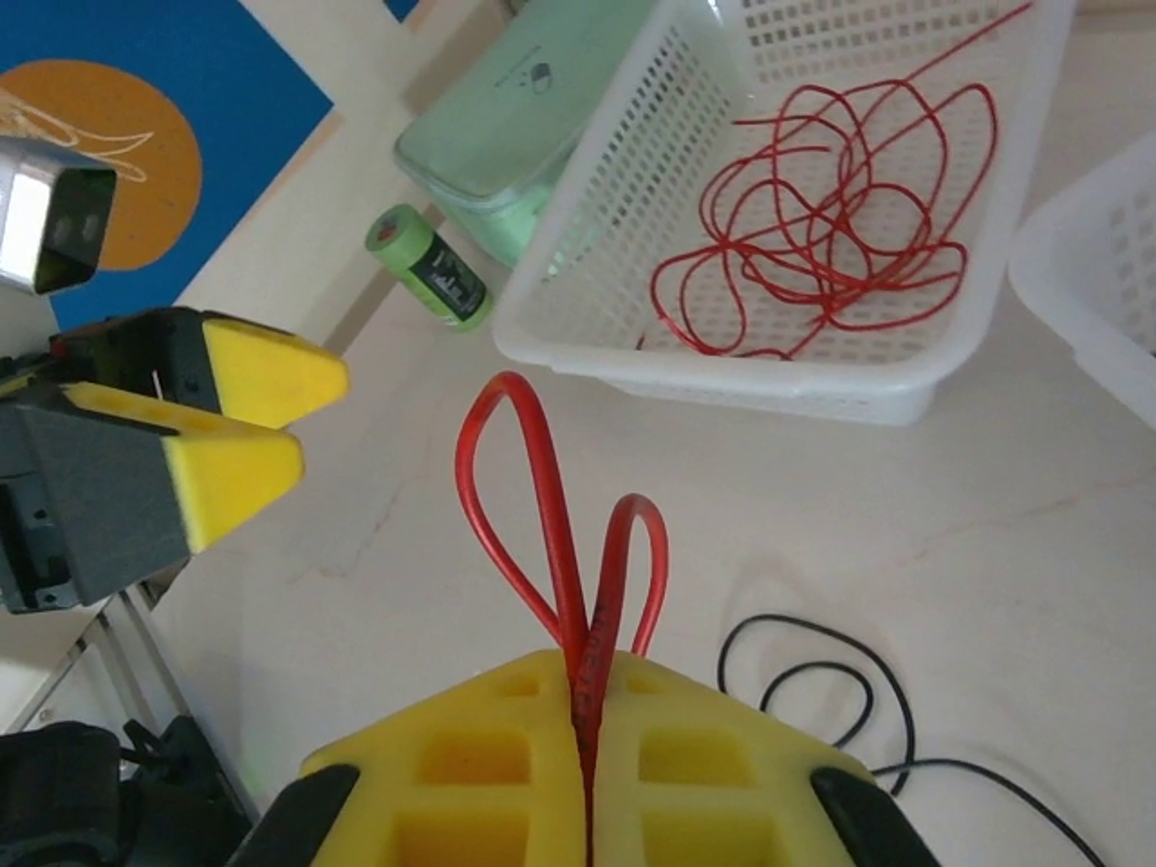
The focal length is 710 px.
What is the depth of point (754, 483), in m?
0.403
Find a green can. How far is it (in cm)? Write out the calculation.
Location: (403, 242)
Edge pixels: (380, 217), (481, 318)
Size in pixels = sqrt((481 - 380)^2 + (318 - 217)^2) = 143 px
Real size: about 11.4 cm
Distance from the camera = focal length * real size / size in pixels = 710 * 11.4 / 143 = 56.6 cm
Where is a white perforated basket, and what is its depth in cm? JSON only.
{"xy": [712, 64], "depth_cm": 52.8}
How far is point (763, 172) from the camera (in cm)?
51.0
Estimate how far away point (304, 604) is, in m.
0.549
